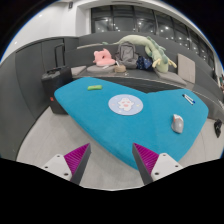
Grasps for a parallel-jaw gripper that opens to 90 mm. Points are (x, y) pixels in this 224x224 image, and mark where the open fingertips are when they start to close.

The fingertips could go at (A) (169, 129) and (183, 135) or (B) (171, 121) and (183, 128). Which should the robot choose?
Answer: B

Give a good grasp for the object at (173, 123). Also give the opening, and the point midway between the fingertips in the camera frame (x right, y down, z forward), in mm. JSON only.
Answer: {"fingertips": [[171, 120], [183, 127]], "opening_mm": 85, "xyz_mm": [333, 64, 350]}

